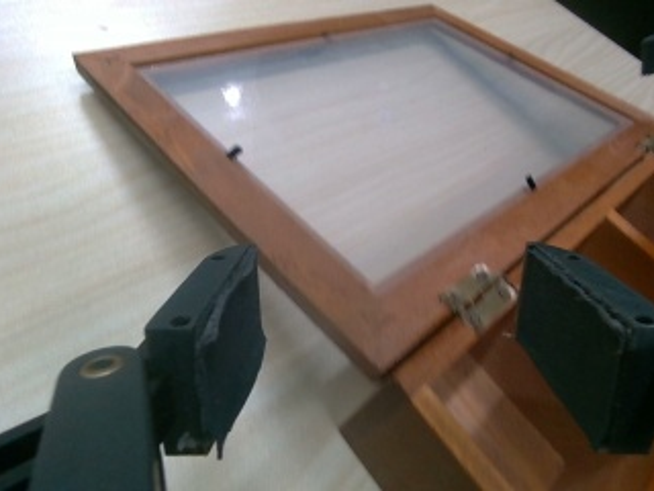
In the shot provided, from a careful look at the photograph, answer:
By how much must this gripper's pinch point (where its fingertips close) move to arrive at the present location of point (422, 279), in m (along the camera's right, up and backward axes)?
(0.015, -0.003, -0.025)

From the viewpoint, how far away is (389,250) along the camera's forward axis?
203mm

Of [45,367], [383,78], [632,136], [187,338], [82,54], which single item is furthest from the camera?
[383,78]

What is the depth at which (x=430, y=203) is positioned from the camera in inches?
9.08

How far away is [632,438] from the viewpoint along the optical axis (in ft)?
0.221

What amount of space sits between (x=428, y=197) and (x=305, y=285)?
12.5 centimetres

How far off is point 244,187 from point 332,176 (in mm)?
73

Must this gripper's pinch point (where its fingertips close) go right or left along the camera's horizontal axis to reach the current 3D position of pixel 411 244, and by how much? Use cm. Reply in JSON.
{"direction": "right", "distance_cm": 2.5}

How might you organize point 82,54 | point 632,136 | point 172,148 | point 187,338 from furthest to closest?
1. point 632,136
2. point 82,54
3. point 172,148
4. point 187,338

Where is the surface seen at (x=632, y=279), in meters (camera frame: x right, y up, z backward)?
(0.127, -0.014, -0.177)

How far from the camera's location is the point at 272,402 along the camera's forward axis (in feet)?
0.498

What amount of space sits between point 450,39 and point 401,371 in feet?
1.012

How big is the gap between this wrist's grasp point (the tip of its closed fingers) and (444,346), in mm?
28

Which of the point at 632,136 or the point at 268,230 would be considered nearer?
the point at 268,230

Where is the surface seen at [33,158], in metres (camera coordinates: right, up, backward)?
(-0.118, 0.035, -0.183)

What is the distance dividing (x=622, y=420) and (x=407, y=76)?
26.8 cm

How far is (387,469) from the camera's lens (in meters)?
0.134

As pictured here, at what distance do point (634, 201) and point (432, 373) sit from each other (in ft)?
0.586

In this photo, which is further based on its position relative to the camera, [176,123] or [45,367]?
[176,123]

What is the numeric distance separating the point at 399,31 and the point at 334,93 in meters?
0.104

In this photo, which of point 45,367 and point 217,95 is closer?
point 45,367

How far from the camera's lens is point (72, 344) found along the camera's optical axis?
146mm

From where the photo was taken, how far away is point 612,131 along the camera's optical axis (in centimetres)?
24.5

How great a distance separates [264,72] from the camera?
0.249 m

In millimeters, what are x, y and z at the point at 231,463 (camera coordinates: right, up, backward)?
(-29, -67, -138)

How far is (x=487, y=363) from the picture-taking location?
0.174m

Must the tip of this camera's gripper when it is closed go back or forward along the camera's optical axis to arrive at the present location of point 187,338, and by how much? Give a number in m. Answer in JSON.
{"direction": "back", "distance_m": 0.052}
